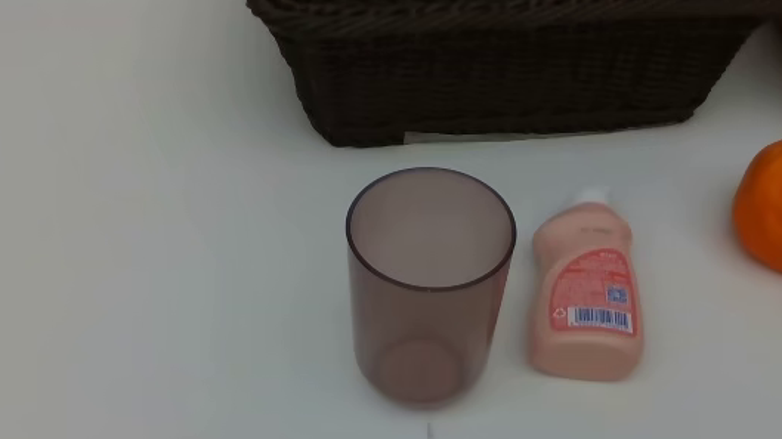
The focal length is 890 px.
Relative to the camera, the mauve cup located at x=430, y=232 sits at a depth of 38 cm.
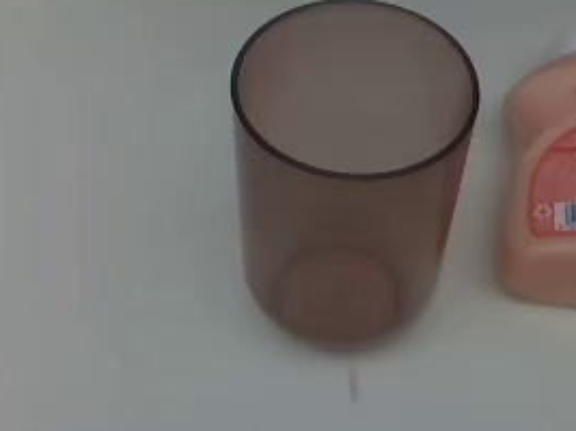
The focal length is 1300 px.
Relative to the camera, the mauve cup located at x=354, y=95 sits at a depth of 38 cm.
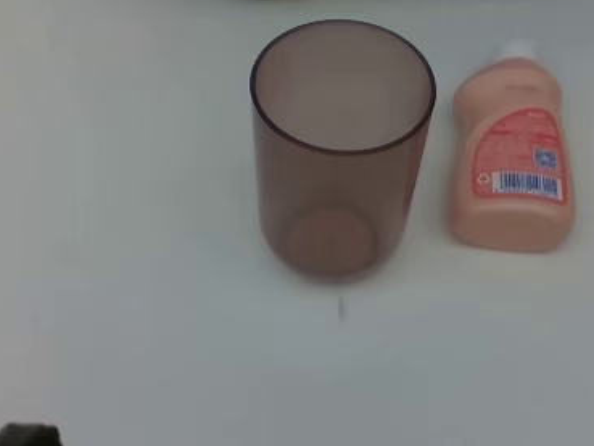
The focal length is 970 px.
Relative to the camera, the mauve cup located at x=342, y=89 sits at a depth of 38 cm.
